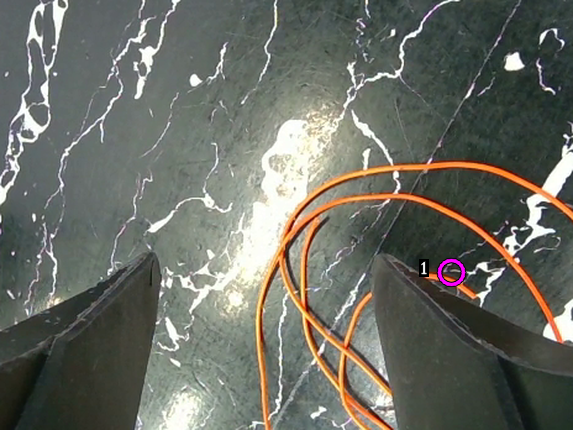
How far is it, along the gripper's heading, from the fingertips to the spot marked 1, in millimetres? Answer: 20
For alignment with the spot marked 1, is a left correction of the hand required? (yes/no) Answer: No
